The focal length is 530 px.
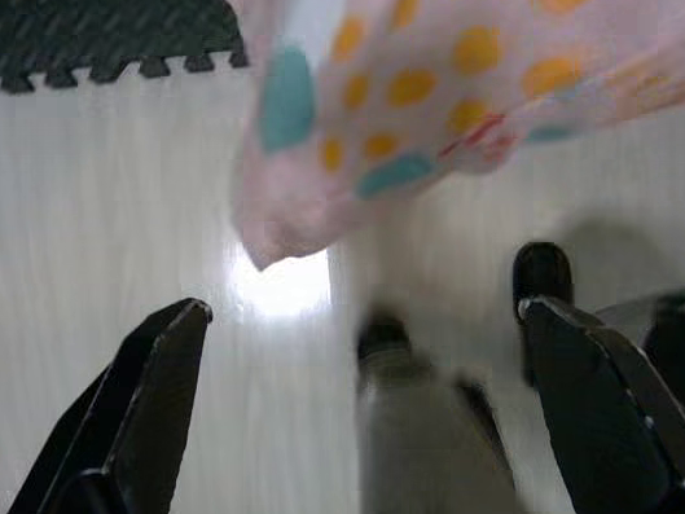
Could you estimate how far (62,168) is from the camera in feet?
2.034

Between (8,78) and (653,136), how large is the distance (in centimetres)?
73.3

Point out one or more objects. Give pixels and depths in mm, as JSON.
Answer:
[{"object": "pale floor", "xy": [80, 277], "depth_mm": 628}]

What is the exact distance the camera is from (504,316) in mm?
625

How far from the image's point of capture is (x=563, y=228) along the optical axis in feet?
2.016

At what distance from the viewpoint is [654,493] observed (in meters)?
0.070

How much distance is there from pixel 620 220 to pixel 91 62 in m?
0.624

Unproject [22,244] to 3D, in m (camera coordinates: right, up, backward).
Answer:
(-0.389, 0.016, -0.631)

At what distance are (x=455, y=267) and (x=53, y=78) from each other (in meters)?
0.506

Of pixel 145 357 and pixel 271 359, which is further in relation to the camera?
pixel 271 359

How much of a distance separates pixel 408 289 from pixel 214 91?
32.1cm

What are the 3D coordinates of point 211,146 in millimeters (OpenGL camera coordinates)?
(-153, 128, -614)

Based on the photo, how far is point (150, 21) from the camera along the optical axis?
574 millimetres

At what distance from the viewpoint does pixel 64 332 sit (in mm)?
634

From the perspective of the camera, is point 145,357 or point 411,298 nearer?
point 145,357

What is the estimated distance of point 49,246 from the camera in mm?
631

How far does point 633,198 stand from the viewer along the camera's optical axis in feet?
1.967
